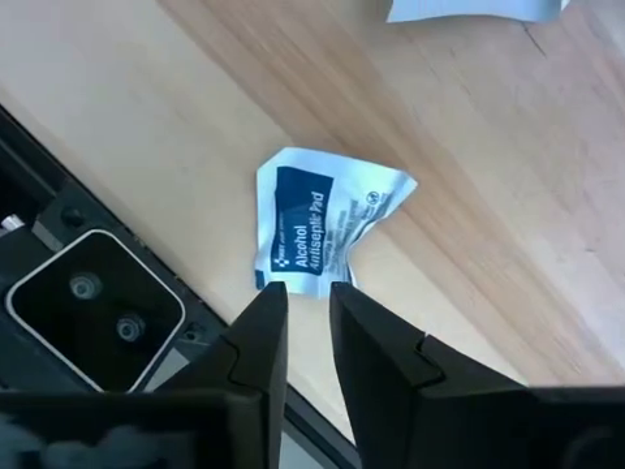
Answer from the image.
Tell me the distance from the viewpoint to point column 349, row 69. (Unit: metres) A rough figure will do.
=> 0.11 metres
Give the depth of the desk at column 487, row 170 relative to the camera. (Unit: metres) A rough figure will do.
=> 0.12 metres
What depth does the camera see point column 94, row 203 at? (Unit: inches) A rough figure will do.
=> 5 inches
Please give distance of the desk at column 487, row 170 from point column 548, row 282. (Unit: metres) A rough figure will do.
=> 0.04 metres
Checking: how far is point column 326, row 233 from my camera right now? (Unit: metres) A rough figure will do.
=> 0.13 metres
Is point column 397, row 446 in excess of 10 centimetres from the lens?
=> no
